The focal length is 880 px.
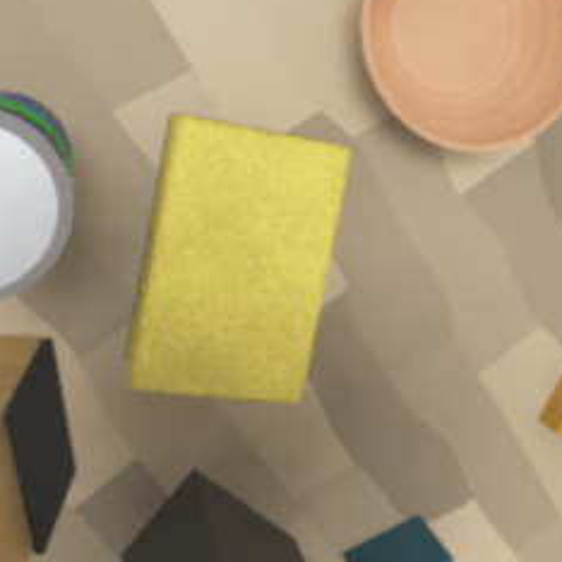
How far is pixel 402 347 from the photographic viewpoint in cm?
41.8

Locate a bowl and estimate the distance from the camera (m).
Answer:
[479,20], 0.385 m

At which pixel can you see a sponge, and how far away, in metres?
(234, 262), 0.353 metres

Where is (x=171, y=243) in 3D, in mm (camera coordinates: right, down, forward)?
(-42, -15, 345)

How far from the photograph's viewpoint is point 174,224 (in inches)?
13.52

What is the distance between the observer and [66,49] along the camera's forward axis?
13.89 inches

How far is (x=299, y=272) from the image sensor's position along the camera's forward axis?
0.36 metres

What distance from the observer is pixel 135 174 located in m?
0.37

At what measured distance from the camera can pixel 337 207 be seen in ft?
1.17

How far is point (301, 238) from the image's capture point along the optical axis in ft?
1.17

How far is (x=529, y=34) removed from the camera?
15.13 inches

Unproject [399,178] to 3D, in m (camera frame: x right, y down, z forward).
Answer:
(0.055, -0.047, 0.398)
